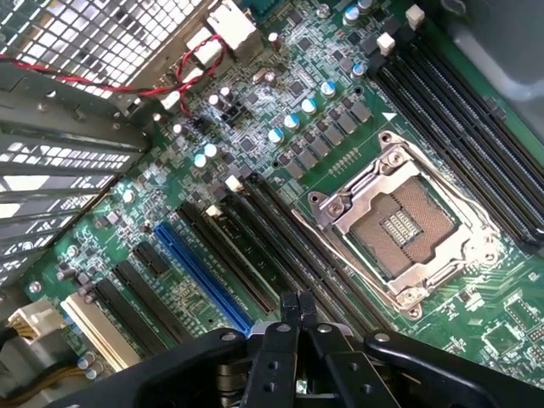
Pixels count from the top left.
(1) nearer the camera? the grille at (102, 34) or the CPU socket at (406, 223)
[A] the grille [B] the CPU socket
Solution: [A] the grille
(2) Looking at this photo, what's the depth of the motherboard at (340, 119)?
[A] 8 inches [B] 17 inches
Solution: [A] 8 inches
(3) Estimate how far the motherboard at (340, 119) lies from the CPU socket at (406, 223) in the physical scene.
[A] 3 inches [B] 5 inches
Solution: [A] 3 inches
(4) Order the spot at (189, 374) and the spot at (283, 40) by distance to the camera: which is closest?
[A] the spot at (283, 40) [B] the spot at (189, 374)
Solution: [B] the spot at (189, 374)
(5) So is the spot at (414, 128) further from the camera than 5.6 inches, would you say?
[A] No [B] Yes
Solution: [B] Yes
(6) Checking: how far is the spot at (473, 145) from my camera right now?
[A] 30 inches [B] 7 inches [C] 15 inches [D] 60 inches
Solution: [B] 7 inches
